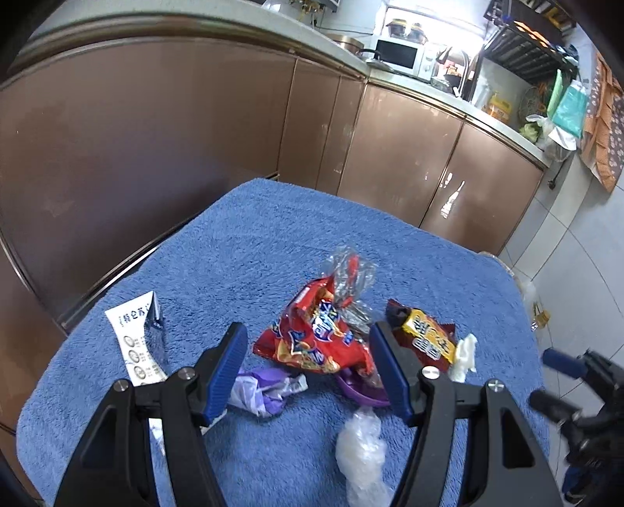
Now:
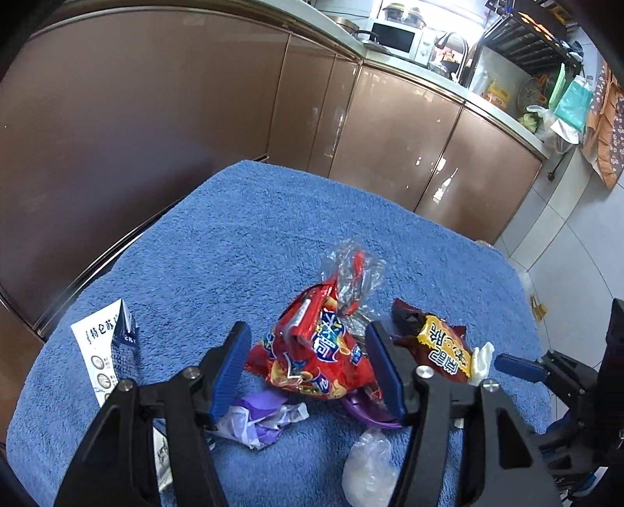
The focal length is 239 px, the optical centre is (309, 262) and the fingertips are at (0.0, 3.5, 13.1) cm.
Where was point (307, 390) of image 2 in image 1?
[307, 365]
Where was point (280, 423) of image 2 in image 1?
[283, 392]
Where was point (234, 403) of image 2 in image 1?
[245, 374]
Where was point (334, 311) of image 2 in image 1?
[331, 302]
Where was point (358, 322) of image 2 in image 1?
[351, 313]
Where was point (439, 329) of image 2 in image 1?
[423, 321]
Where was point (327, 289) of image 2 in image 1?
[323, 282]
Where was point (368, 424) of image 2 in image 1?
[360, 402]
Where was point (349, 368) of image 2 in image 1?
[341, 347]
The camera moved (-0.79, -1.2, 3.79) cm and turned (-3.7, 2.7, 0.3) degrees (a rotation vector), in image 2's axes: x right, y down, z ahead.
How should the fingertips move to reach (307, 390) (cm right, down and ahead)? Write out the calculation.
In image 1: (307, 365)
Lens distortion: too large to triangulate
Depth ≈ 12.3 cm
Right of the camera ≈ -0.1 cm
Down from the camera ≈ 7.3 cm
Offset = (right, down, depth) - fingertips = (-0.1, 7.3, 12.3) - (0.0, 3.5, 13.1) = (-0.1, 3.8, -0.8) cm
Would the fingertips close on that exact spot? no
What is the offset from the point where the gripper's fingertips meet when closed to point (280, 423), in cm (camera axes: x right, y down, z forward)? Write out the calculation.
In image 1: (283, 392)
Lens distortion: too large to triangulate
Depth ≈ 11.5 cm
Right of the camera ≈ -1.7 cm
Down from the camera ≈ 9.3 cm
Offset = (right, down, depth) - fingertips = (-1.7, 9.3, 11.5) - (0.0, 3.5, 13.1) = (-1.7, 5.8, -1.6) cm
Would the fingertips close on that exact spot? no
